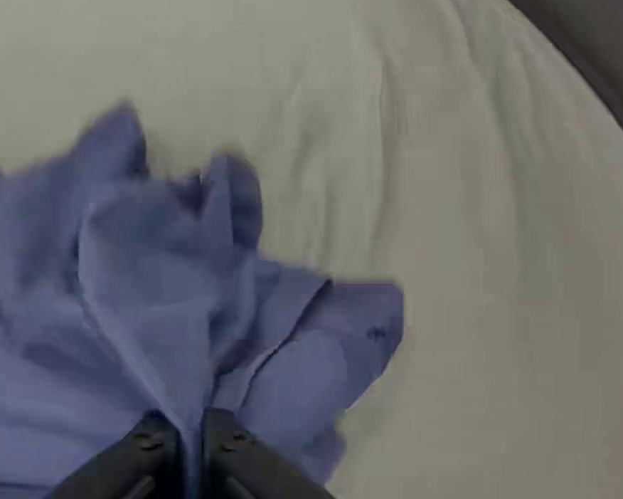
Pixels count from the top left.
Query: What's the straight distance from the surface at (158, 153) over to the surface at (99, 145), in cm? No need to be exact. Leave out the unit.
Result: 4
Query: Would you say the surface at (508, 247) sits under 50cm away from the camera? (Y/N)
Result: Y
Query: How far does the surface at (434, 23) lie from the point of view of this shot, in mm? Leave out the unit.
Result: 463
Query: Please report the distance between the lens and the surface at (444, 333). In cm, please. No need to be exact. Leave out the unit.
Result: 24
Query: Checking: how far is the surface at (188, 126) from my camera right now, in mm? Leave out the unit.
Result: 295
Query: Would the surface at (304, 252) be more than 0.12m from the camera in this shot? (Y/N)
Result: Y
